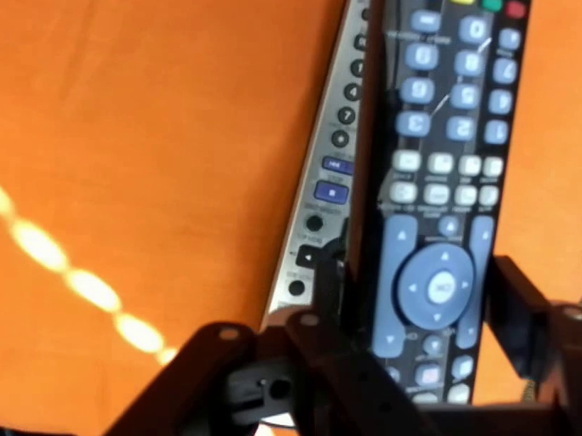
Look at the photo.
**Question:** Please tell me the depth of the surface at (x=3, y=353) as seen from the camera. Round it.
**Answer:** roughly 9 inches

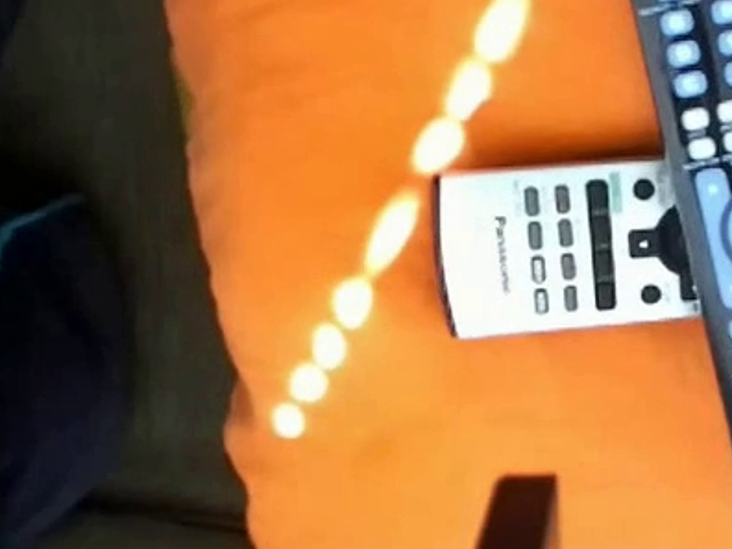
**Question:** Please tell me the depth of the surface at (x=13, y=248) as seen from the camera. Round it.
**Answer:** roughly 23 inches

